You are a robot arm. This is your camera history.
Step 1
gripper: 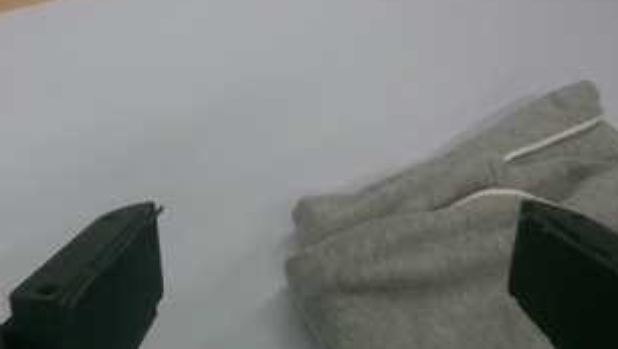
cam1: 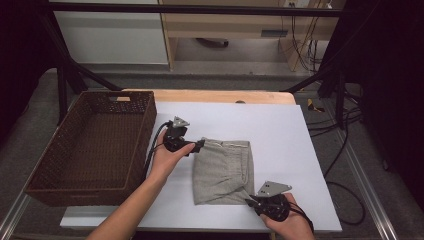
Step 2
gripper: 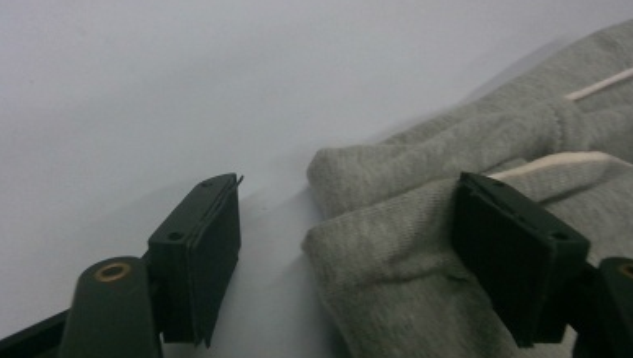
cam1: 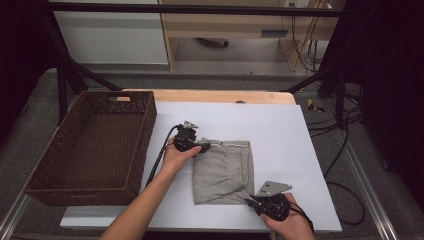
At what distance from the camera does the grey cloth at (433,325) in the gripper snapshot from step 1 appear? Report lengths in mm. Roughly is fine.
approximately 154 mm
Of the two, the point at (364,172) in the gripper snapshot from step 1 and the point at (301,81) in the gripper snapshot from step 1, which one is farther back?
the point at (301,81) in the gripper snapshot from step 1
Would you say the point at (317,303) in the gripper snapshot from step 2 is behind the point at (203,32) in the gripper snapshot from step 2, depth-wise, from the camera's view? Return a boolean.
false
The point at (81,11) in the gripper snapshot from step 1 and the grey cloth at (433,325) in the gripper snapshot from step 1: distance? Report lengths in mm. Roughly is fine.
approximately 249 mm
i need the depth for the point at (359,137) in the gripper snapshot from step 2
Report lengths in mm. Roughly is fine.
approximately 135 mm
